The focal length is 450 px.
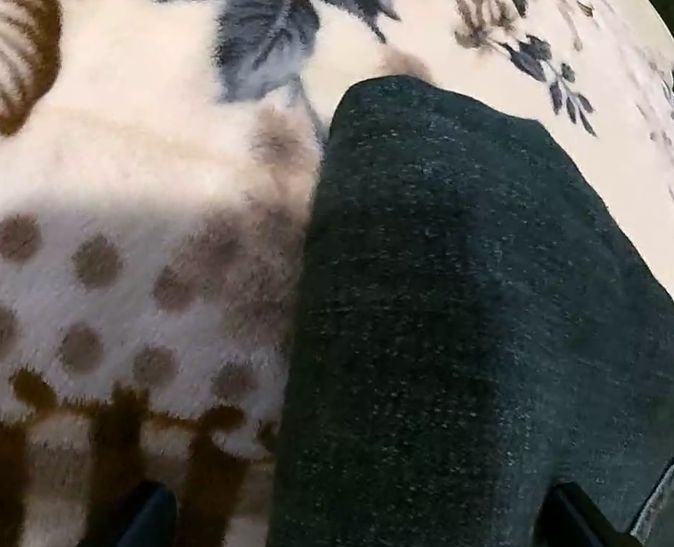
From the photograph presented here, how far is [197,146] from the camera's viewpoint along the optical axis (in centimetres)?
11.4

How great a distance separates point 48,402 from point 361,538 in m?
0.076

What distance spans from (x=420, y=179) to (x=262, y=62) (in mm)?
65

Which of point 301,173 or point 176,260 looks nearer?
point 176,260

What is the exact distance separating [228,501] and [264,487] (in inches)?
0.40

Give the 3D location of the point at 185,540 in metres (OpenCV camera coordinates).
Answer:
(-0.039, 0.064, 0.091)

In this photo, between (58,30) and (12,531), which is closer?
(12,531)

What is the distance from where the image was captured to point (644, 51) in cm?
35.3

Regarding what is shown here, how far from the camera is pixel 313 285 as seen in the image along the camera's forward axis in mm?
106

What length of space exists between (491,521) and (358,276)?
63 millimetres

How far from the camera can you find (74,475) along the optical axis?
0.270 feet

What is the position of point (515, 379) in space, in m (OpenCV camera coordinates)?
(0.041, 0.024, 0.096)

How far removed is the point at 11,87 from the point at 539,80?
0.751 feet

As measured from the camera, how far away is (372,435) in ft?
0.287

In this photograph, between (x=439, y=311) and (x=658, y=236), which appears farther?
(x=658, y=236)

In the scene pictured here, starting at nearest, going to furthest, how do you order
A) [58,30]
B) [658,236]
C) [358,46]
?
[58,30]
[358,46]
[658,236]

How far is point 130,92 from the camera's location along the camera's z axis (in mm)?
107

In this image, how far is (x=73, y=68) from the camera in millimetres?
100

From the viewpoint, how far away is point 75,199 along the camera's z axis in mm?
96

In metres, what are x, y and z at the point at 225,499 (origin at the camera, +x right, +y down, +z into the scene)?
(-0.028, 0.055, 0.098)

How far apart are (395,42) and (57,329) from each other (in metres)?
0.150

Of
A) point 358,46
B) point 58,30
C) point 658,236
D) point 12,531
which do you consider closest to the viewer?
point 12,531

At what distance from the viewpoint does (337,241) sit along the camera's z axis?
10.7cm
